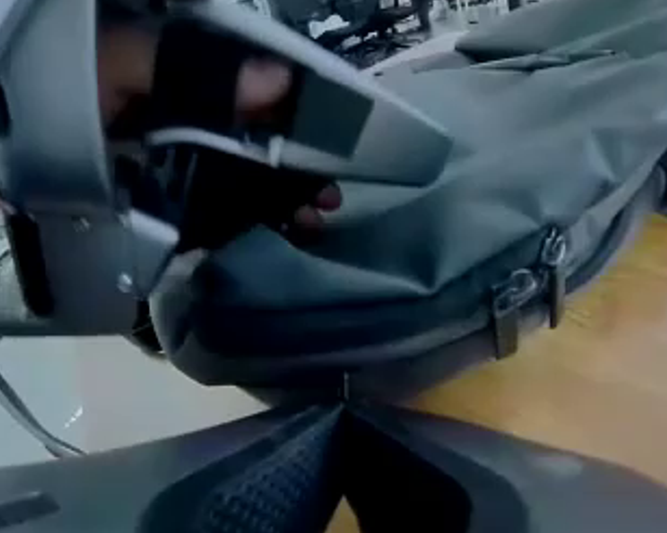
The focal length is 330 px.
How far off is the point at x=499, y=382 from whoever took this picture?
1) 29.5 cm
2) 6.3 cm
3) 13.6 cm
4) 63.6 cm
3
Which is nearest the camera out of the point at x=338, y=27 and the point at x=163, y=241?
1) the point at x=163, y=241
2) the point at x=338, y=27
1
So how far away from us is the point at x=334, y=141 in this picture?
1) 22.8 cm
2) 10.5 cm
2
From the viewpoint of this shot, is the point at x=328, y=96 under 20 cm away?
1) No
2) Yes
2
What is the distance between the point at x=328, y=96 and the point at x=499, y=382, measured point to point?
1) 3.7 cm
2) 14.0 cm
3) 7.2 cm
2
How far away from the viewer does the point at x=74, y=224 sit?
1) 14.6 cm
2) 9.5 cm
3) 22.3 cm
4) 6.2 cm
2
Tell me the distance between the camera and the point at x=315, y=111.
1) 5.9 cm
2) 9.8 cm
2
